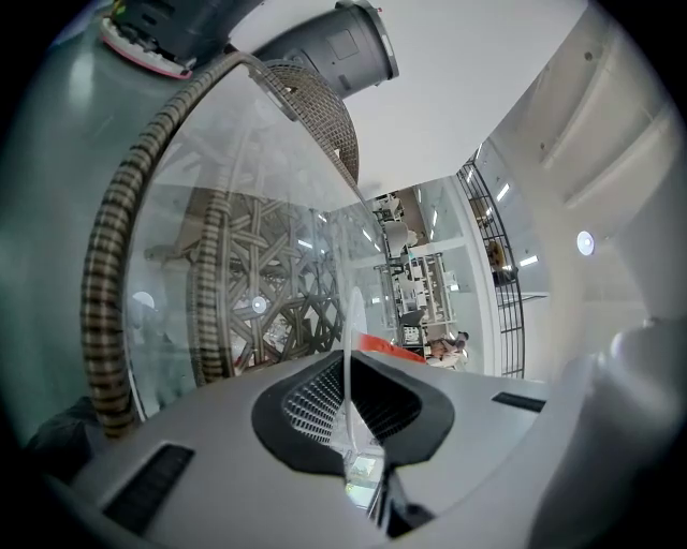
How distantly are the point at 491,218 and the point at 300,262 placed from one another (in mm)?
5332

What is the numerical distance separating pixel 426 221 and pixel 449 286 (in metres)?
2.821

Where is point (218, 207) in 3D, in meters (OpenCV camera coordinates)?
(-0.072, -0.038, 0.075)

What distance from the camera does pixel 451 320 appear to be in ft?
12.691

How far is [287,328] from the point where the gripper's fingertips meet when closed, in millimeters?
51

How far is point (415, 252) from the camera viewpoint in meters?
3.827

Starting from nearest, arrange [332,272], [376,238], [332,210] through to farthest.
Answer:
[332,272] < [332,210] < [376,238]

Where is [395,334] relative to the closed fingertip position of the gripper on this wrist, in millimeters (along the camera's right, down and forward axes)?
(131, 114, 304)

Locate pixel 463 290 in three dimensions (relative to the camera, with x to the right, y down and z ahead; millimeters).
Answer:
(3213, 468, 3802)

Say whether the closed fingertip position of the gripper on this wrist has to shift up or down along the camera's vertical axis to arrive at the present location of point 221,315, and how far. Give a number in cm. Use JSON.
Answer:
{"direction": "up", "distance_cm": 3.2}

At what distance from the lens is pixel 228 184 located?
3.21 inches

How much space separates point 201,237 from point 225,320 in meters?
0.044

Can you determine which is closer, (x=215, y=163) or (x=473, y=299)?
(x=215, y=163)

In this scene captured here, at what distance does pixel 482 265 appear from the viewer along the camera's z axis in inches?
123.31

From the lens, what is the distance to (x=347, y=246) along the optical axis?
250 millimetres

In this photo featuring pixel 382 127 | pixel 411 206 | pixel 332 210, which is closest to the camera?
pixel 332 210

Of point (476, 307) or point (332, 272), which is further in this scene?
point (476, 307)

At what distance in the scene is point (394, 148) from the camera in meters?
1.729

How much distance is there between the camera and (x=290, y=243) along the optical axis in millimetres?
133

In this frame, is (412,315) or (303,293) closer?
(303,293)

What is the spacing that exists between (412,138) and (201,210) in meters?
2.390

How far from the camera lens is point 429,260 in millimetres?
4005

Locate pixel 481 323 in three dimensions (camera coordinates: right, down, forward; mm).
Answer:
(3213, 1189, 3041)

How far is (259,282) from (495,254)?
5.079 metres

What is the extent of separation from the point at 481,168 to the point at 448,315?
500.5 cm

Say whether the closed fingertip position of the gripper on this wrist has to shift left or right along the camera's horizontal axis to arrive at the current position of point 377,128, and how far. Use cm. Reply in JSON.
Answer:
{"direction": "right", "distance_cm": 35.3}

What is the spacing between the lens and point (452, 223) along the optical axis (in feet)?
12.767
